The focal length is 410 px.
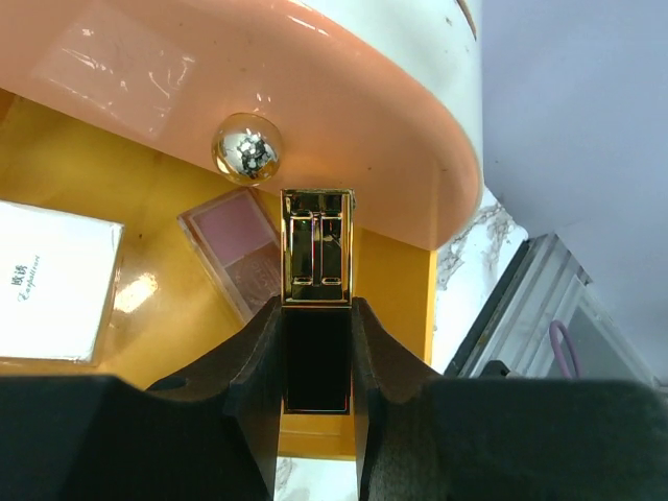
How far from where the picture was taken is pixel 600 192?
1.531ft

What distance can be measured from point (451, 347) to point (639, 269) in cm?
27.4

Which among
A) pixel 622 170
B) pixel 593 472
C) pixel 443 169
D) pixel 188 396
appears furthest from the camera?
pixel 622 170

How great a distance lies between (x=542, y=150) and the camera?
476mm

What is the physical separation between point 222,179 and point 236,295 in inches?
2.73

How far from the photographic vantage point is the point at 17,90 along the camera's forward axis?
130 millimetres

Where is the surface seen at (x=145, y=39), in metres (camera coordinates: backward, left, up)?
(-0.106, 0.050, 0.057)

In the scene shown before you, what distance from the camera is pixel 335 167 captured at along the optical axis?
0.146 metres

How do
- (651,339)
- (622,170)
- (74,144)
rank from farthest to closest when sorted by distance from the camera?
1. (651,339)
2. (622,170)
3. (74,144)

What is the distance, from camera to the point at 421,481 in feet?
0.133

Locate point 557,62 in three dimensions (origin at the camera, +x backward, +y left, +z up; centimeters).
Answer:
(-41.0, -22.3, 19.6)

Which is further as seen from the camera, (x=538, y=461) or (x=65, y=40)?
(x=65, y=40)

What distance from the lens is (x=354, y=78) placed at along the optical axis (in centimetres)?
11.1

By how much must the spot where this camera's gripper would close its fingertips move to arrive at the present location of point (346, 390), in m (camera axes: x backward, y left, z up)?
(0.017, -0.009, -0.025)

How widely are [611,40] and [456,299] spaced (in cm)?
28.4

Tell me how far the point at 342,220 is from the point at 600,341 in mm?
557

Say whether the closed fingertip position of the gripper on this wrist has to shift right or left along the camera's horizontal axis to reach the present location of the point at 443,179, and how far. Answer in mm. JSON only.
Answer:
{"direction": "right", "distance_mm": 45}

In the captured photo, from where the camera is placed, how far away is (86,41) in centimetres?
10.9

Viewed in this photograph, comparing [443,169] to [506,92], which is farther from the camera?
[506,92]

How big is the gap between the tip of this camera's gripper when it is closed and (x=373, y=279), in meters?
0.105

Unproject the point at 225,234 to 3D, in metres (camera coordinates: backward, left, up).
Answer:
(-0.228, 0.062, 0.012)

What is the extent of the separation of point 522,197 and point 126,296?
1.601 feet

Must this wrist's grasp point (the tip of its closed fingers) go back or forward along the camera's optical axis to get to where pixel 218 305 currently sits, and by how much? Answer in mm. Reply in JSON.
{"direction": "forward", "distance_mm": 74}

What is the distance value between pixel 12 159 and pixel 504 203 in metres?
0.523

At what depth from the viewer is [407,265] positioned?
223 mm

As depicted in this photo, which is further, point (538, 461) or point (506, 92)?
point (506, 92)

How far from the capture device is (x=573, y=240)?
1.741 ft
